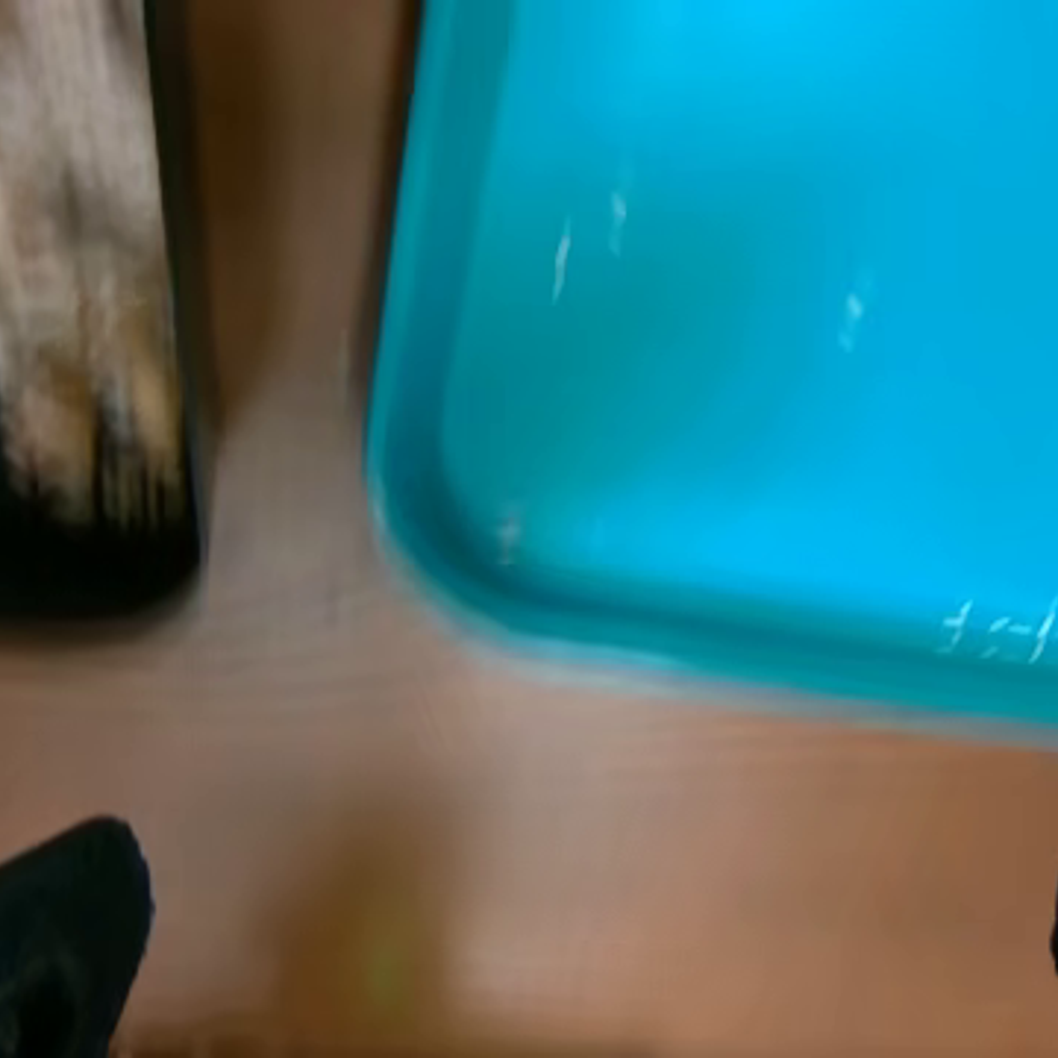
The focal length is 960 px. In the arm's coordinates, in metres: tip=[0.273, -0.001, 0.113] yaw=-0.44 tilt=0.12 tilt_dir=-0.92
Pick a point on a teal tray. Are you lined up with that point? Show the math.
Teal tray: at (959, 386)
Going straight down, the gripper lands at: (539, 413)
Error right in the picture ≈ 0.090 m
Error up in the picture ≈ 0.005 m
Picture right, in the arm's axes = (cos(yaw), sin(yaw)) = (cos(-0.44), sin(-0.44)) = (0.905, -0.426)
Picture up, in the arm's axes = (-sin(yaw), cos(yaw)) = (0.426, 0.905)
Move = error right · picture right + error up · picture up = 0.090 · (0.905, -0.426) + 0.005 · (0.426, 0.905) = (0.084, -0.034) m
Goal = tip + move = (0.273, -0.001) + (0.084, -0.034) = (0.357, -0.035) m
Distance to move = √(0.084² + (-0.034)²) = 0.091 m
Lined up (within 0.02 m)? 0.091 ≥ 0.02, so no
